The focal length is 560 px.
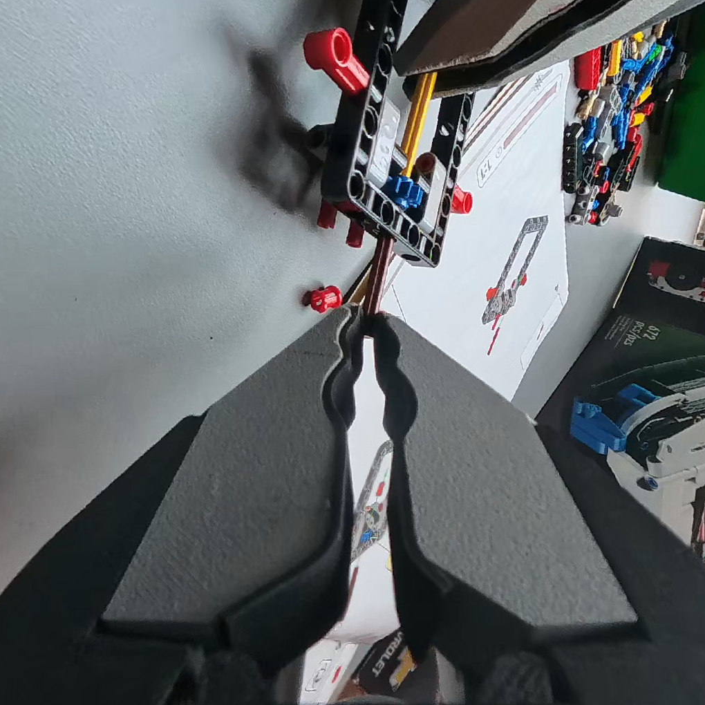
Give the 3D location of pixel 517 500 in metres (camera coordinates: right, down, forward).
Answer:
(0.024, 0.022, 0.079)

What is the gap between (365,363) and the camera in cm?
20.6

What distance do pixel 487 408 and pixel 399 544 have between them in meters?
0.033

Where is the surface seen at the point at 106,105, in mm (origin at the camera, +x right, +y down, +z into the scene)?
(-47, -48, 112)

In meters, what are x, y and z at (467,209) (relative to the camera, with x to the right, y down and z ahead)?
(0.040, -0.048, 0.190)

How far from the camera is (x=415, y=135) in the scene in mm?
154

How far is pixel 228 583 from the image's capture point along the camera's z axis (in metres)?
0.068

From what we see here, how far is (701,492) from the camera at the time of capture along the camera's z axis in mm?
374

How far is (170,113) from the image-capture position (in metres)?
0.122

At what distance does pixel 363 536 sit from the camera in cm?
25.4

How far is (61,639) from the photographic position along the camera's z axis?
0.205 feet

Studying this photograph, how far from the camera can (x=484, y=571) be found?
6.9cm

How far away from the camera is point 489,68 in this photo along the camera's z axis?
6.07 inches
